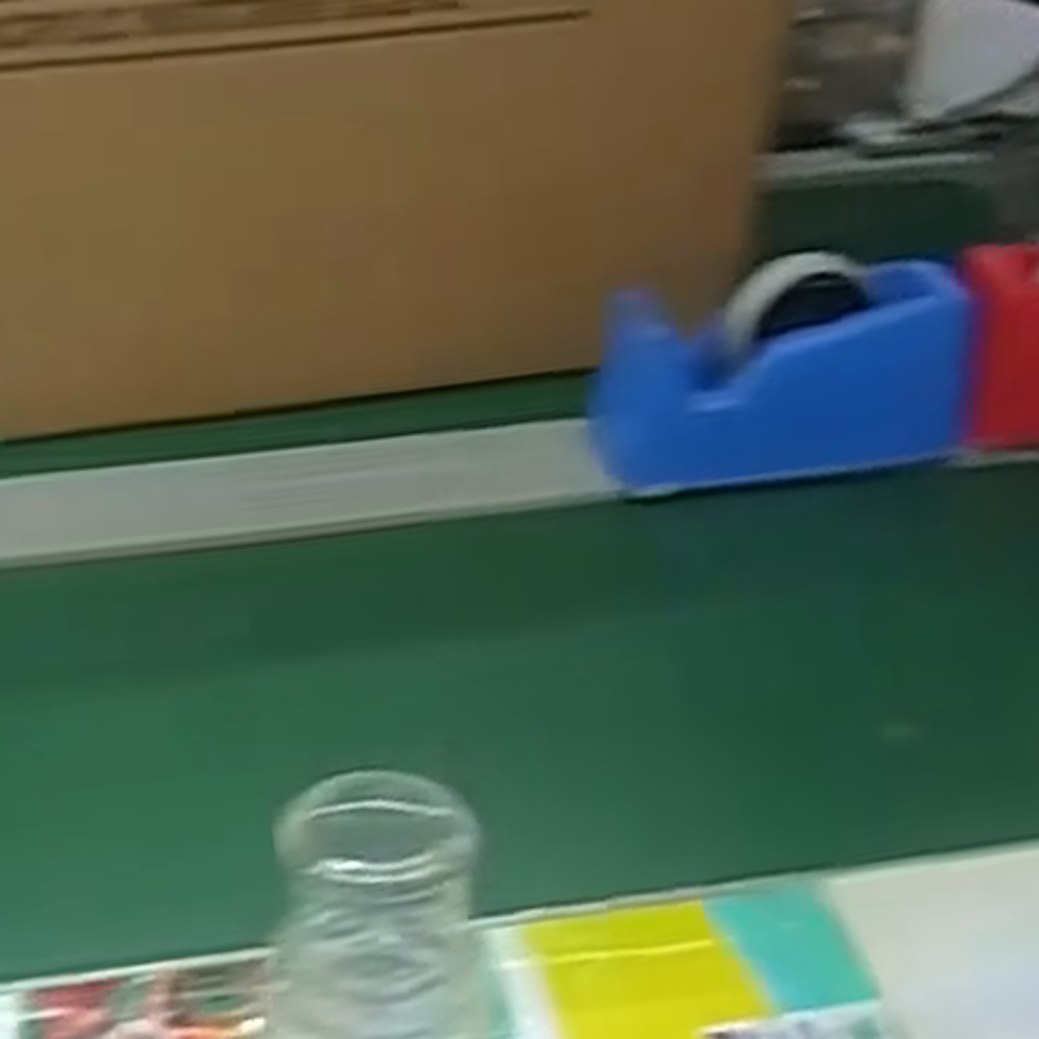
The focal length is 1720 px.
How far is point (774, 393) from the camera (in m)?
0.908
